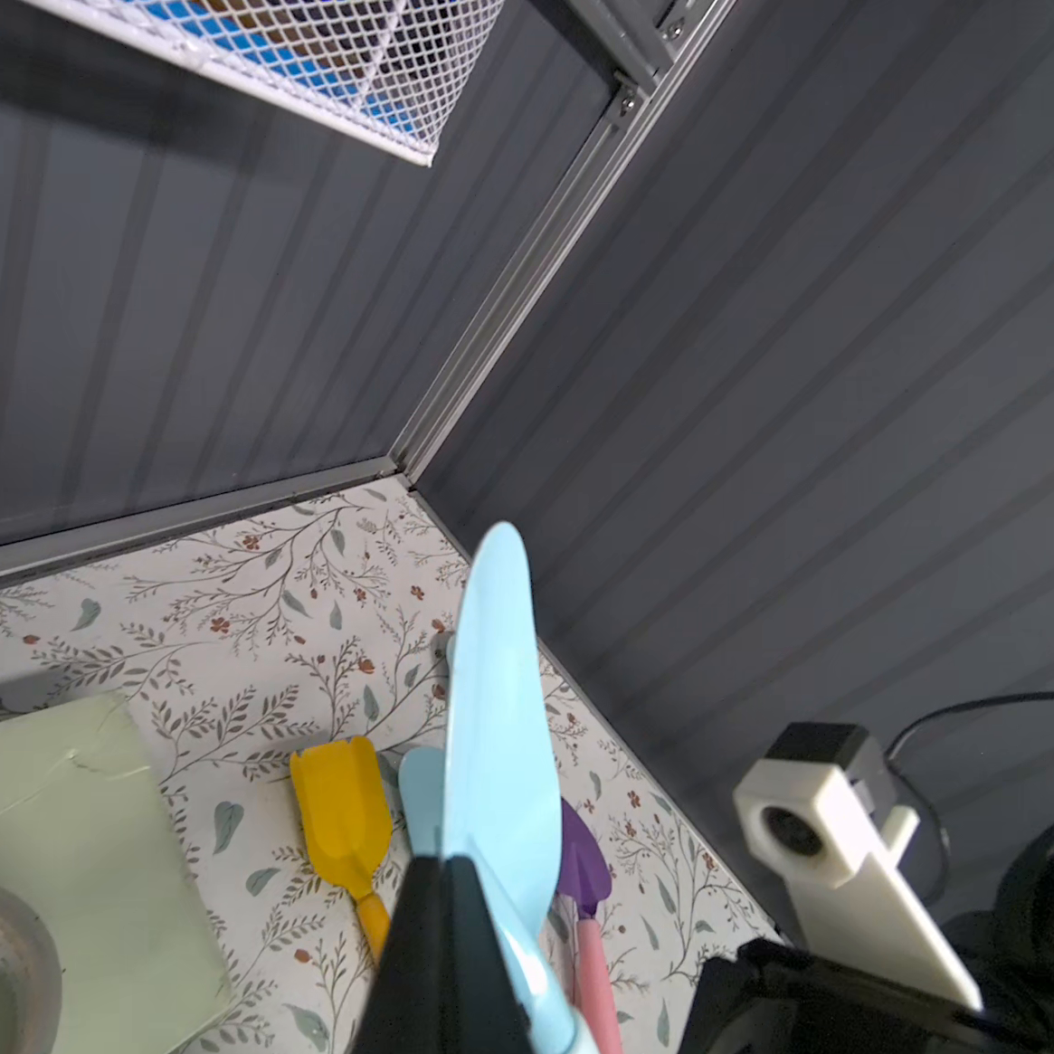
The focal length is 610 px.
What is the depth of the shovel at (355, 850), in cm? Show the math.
True span ≈ 5.5 cm
Opposite edges: (310, 860), (388, 843)
Span in pixels = √((388 - 310)² + (860 - 843)²) = 80 px
Distance = focal length × true span / span in pixels = 610 × 5.5 / 80 = 41.9 cm
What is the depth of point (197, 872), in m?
0.364
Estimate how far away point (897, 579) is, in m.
0.541
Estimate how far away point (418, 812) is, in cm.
45.4
